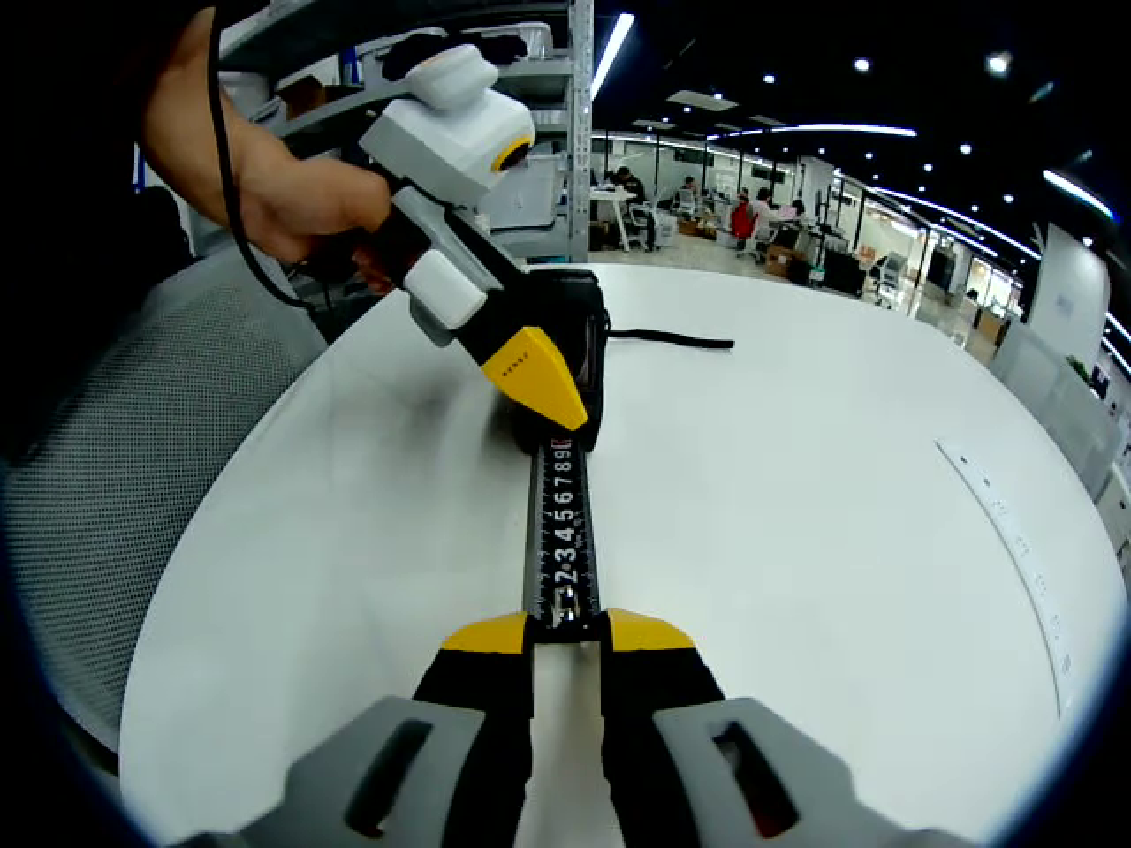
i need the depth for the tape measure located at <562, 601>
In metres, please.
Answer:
0.118 m from the camera.
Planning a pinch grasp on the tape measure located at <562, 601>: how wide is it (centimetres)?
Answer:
2.5 cm, roughly.
